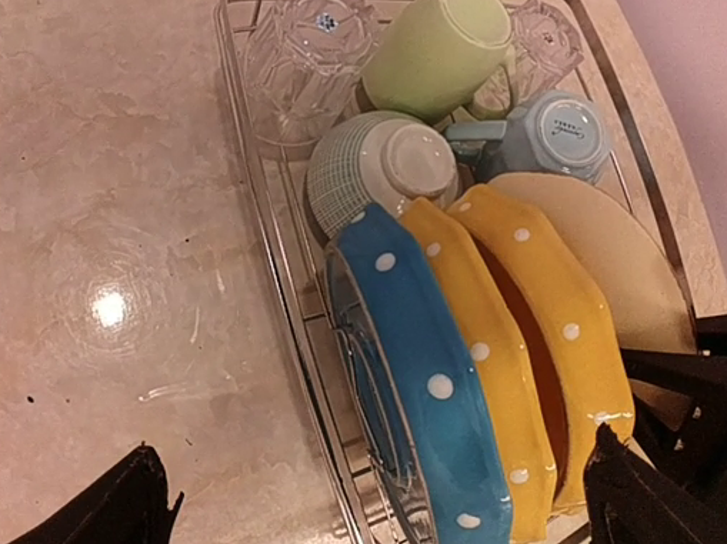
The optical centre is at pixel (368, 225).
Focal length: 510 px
Question: How far is the light blue mug from the closed-fingertip point along each camera axis (x right, y down, z forward)? Report x, y, z in cm, measured from the fingertips.
Answer: (11.7, -10.9, 20.6)

